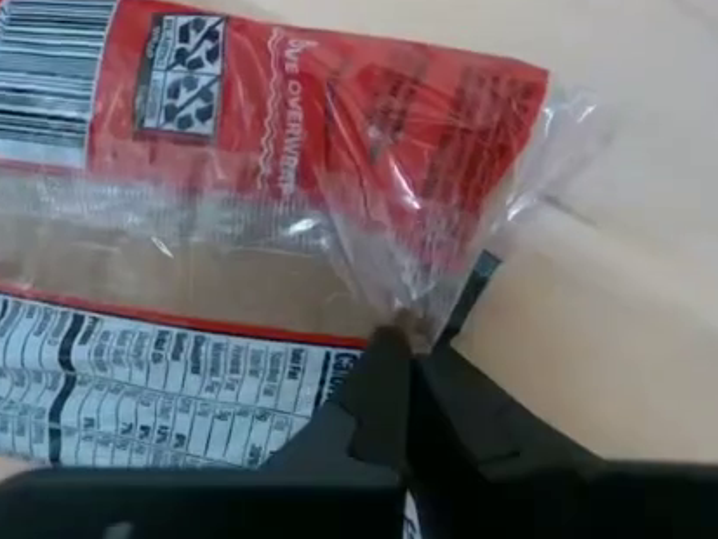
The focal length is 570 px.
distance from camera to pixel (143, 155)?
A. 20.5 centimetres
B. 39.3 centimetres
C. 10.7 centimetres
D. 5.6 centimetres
C
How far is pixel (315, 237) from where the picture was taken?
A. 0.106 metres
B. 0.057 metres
A
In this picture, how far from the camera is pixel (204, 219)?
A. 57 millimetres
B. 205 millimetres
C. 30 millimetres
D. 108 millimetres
D
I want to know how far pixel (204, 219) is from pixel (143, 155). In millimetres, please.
17 millimetres
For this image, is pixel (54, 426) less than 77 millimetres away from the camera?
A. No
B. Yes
A
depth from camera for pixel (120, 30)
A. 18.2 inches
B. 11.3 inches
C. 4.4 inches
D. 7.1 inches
C
